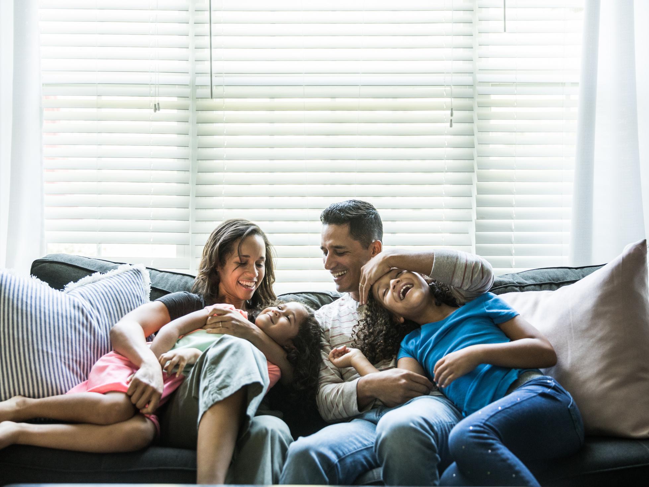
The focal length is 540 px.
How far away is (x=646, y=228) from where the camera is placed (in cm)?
246

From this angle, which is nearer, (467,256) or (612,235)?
(467,256)

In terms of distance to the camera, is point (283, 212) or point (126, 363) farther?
point (283, 212)

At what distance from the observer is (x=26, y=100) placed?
7.76 feet

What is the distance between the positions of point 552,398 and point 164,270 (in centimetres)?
149

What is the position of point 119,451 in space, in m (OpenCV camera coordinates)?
(-0.53, 0.54, 1.38)

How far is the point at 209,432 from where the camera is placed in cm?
135

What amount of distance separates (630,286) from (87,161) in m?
2.27

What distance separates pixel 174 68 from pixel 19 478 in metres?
1.82

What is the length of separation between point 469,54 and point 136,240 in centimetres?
179

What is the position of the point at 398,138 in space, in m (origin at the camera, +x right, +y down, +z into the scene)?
(0.35, -0.50, 2.55)

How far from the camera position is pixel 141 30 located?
250 centimetres

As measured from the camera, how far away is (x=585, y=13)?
2.40m

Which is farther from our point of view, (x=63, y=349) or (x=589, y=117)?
(x=589, y=117)

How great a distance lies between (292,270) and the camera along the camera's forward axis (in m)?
2.53

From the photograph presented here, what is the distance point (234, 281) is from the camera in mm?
1947

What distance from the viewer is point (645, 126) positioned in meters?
2.45

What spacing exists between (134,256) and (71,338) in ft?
3.13

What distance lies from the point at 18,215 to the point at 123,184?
0.46 m

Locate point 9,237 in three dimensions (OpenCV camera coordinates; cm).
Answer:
(-137, -3, 234)

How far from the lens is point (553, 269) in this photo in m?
2.11
